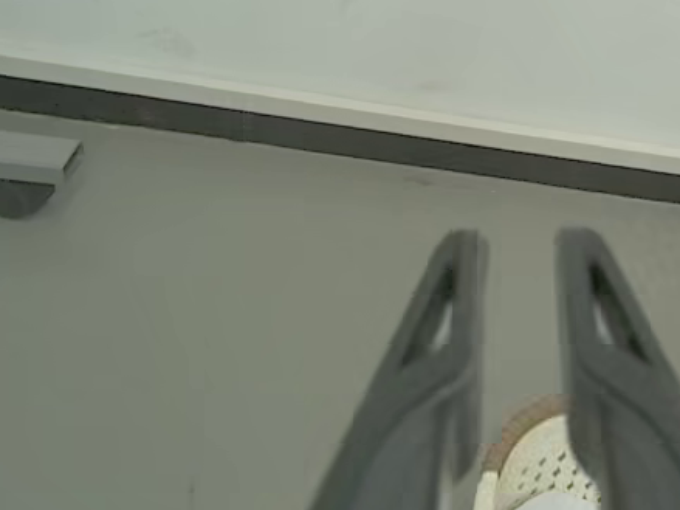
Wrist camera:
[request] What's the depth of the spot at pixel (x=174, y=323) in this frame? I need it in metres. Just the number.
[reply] 0.677
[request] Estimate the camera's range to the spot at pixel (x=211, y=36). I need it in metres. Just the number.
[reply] 0.761
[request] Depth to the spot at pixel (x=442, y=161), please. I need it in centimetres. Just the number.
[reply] 80.9
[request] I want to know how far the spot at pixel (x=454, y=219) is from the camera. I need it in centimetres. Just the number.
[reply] 77.0
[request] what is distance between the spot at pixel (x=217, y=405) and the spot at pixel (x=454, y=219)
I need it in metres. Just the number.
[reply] 0.296
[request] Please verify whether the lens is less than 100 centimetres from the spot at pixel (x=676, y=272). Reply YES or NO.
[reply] YES
